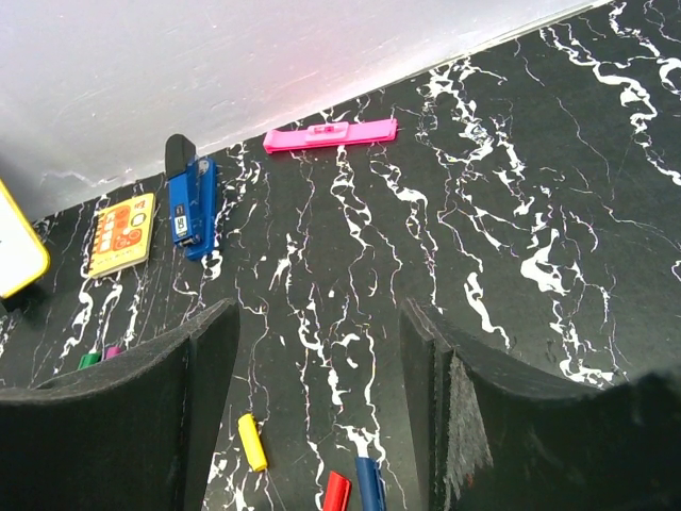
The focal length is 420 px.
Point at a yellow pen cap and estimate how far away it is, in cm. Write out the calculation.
Position in the image: (256, 458)
Edge pixels: (243, 415), (260, 470)
Span in pixels = sqrt((260 - 243)**2 + (470 - 415)**2) = 58 px
Real span ~ 4.3 cm
Depth = focal length * real span / span in pixels = 420 * 4.3 / 58 = 31.1 cm
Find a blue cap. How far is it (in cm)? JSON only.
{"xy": [372, 490], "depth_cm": 27.6}
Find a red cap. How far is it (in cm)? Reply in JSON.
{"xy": [342, 487], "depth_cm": 28.4}
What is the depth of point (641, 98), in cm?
37.3
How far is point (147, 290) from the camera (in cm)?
45.7
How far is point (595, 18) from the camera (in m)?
0.442
